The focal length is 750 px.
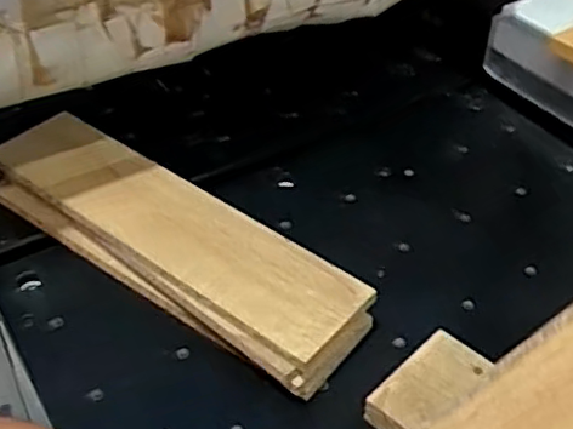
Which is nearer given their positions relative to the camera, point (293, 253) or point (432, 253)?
point (293, 253)

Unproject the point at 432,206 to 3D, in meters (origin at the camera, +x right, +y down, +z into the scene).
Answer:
(0.145, -0.008, 0.745)

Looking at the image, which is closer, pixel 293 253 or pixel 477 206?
pixel 293 253

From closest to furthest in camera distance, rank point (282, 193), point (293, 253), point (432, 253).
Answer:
point (293, 253), point (432, 253), point (282, 193)

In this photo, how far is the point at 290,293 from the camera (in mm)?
583

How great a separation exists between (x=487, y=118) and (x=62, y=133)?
464 millimetres

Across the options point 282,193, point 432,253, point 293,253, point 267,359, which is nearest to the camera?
point 267,359

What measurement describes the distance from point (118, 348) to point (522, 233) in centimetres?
38.4

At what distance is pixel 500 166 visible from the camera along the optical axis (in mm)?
793

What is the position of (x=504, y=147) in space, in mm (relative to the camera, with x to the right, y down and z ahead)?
(237, -73, 820)

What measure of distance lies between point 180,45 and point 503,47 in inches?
15.43

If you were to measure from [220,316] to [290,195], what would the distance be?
0.703 ft

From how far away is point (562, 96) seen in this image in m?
0.78

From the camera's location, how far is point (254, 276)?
596 mm

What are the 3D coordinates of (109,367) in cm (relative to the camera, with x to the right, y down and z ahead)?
(-13.8, 12.0, 58.6)

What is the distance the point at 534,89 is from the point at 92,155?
472mm

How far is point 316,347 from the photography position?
1.792 feet

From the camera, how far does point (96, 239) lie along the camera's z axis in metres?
0.65

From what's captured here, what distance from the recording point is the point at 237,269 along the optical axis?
60.5 centimetres

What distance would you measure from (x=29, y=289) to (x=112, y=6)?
0.26 meters

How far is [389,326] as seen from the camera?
0.62 metres

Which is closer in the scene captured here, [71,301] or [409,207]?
[71,301]

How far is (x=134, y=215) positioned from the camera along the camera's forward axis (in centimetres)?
66.2
